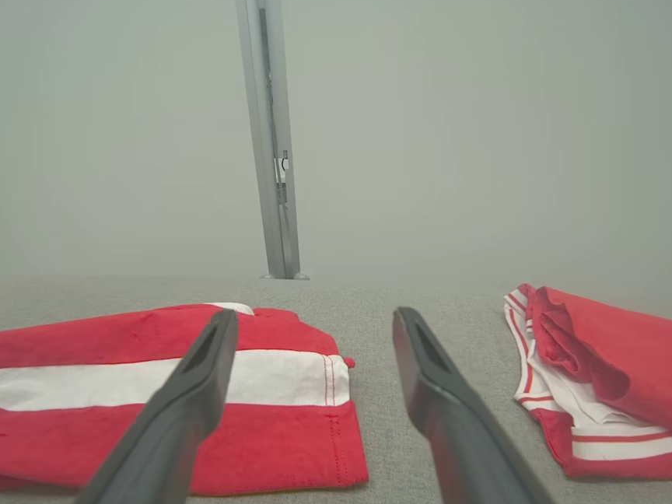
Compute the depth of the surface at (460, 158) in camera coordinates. That's 70.5 centimeters.
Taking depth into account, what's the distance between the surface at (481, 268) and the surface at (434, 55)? Approximately 38.8 centimeters.
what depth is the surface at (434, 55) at Depth: 66.0 centimeters.
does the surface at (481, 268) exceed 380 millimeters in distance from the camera yes
